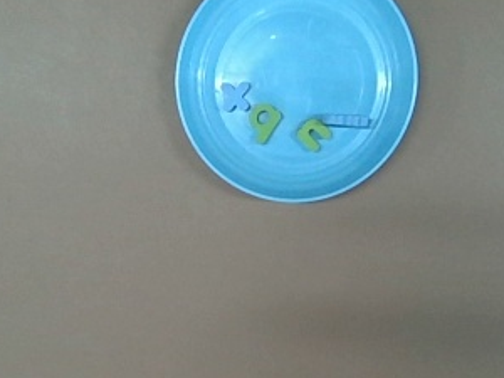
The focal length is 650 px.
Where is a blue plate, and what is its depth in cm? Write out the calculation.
Location: (294, 84)
Edge pixels: (177, 78), (417, 78)
Size in pixels = 417 - 177 = 240 px
Physical size ≈ 19.9 cm
Distance = focal length * physical size / size in pixels = 650 * 19.9 / 240 = 53.9 cm
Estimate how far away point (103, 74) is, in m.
0.57
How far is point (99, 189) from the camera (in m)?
0.59
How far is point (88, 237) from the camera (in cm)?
59.7
